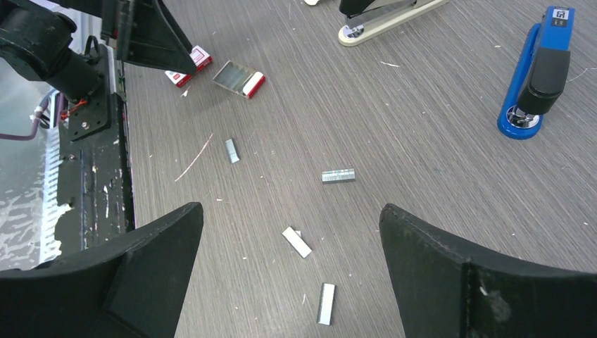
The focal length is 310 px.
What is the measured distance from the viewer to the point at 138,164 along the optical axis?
419 millimetres

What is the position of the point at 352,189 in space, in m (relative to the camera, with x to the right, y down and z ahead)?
(0.062, 0.018, 0.329)

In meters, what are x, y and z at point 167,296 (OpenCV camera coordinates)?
(-0.046, 0.045, 0.109)

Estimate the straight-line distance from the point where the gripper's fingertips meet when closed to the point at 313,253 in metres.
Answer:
0.17

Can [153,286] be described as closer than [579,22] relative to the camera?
Yes

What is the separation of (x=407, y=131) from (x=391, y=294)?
175mm

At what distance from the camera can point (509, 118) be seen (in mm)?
308

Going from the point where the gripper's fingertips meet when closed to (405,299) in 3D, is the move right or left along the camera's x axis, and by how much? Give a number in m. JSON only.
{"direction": "right", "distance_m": 0.045}

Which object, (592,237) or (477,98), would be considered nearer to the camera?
(592,237)

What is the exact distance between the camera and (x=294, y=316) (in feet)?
0.95

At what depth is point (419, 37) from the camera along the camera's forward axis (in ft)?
1.28

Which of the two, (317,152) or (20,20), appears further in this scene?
(20,20)

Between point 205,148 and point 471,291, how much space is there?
370mm

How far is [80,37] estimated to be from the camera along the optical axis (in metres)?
0.58

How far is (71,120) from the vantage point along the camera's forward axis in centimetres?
47.9

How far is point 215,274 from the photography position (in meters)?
0.33

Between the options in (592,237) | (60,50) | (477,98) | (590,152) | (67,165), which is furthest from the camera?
(67,165)

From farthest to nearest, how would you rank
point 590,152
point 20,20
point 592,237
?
point 20,20 > point 590,152 > point 592,237

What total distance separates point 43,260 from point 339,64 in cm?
46.1

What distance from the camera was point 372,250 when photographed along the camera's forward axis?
0.30 metres

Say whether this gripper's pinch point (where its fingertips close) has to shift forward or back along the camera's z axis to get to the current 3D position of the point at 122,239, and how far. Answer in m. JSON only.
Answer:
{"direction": "back", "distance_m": 0.053}

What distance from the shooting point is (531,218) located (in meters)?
0.28

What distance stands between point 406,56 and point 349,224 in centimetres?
22.8

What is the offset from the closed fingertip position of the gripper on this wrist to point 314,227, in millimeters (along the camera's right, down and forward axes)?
(24, 40, 172)

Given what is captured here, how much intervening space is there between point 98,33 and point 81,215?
0.37m

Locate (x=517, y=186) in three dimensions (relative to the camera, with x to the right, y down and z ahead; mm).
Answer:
(214, 14, 290)

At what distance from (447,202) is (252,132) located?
0.24 meters
